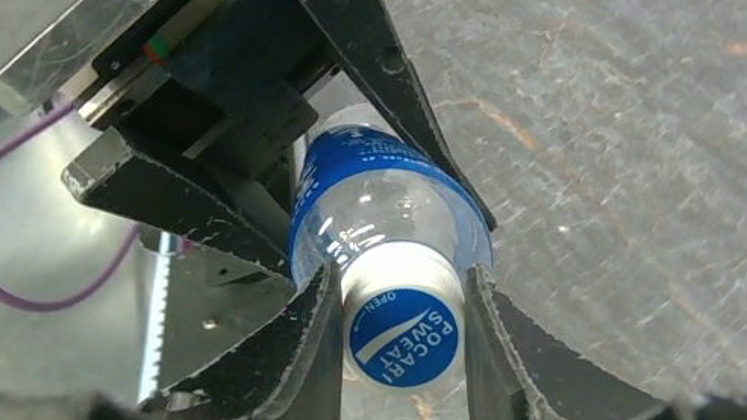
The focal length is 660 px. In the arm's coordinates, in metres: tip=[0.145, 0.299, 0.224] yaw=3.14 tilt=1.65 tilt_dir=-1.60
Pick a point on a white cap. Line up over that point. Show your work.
White cap: pixel (400, 282)
Where the gripper would land: (406, 274)
Offset right in the image: about 0.000 m
Offset up in the image: about -0.006 m
Image right, in the arm's axes = (cos(yaw), sin(yaw)) = (cos(3.14), sin(3.14)) = (-1.000, 0.002)
Image up, in the arm's axes = (-sin(yaw), cos(yaw)) = (-0.002, -1.000)
Move = offset right * image right + offset up * image up = 0.000 * (-1.000, 0.002) + (-0.006) * (-0.002, -1.000) = (0.000, 0.006) m
New position = tip + move = (0.145, 0.299) + (0.000, 0.006) = (0.145, 0.305) m
Length of the move = sqrt(0.000^2 + 0.006^2) = 0.006 m
Lined up to begin with (within 0.02 m)? 0.006 < 0.02, so yes
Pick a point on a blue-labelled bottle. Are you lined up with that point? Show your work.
Blue-labelled bottle: pixel (387, 220)
Where the gripper would land: (406, 274)
Offset right in the image: about -0.007 m
Offset up in the image: about 0.023 m
Image right, in the arm's axes = (cos(yaw), sin(yaw)) = (cos(3.14), sin(3.14)) = (-1.000, 0.002)
Image up, in the arm's axes = (-sin(yaw), cos(yaw)) = (-0.002, -1.000)
Move = offset right * image right + offset up * image up = -0.007 * (-1.000, 0.002) + 0.023 * (-0.002, -1.000) = (0.007, -0.023) m
New position = tip + move = (0.145, 0.299) + (0.007, -0.023) = (0.152, 0.276) m
Length of the move = sqrt(0.007^2 + (-0.023)^2) = 0.024 m
Lined up (within 0.02 m)? 0.024 >= 0.02, so no
